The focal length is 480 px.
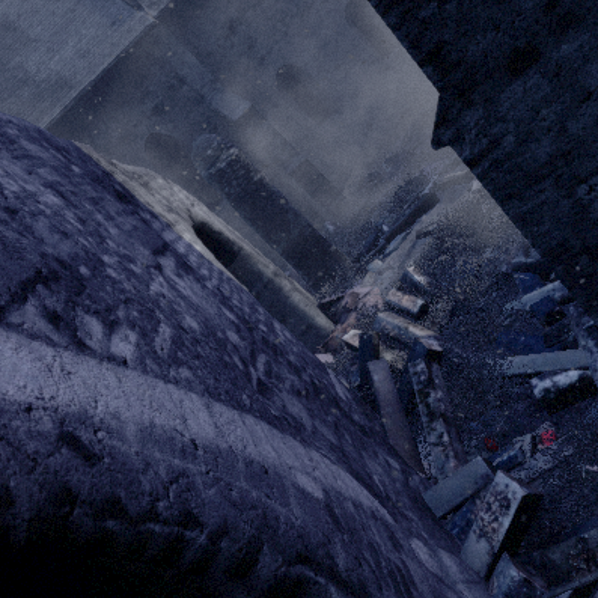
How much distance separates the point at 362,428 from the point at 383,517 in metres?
1.75

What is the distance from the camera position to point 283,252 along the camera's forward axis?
31.1 ft

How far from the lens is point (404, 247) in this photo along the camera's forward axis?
27.4ft

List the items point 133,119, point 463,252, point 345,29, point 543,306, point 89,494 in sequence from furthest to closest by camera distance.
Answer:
point 345,29 > point 133,119 > point 463,252 > point 543,306 > point 89,494

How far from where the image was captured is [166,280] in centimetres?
284

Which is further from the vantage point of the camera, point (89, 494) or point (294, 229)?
point (294, 229)

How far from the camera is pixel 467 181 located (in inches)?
322

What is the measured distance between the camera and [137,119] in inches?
498

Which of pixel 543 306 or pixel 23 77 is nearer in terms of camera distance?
pixel 543 306

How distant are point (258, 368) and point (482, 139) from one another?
6.85 ft

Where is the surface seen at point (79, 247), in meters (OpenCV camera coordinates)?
(-0.91, -0.22, 2.04)

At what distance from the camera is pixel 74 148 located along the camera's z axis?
3964 millimetres

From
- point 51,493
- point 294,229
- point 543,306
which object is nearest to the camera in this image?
point 51,493

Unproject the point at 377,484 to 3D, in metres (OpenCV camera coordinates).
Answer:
(0.50, 1.15, 3.10)

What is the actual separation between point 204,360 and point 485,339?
10.6 feet

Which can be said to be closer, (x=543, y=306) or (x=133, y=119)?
(x=543, y=306)

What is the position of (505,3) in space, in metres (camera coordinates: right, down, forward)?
(1.16, -1.66, 2.54)

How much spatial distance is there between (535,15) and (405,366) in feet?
10.2

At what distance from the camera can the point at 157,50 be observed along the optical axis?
12428 mm

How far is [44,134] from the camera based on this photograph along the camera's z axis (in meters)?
3.47

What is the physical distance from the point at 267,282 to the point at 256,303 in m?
3.08

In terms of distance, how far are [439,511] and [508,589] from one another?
0.93 meters

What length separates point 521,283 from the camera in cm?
485
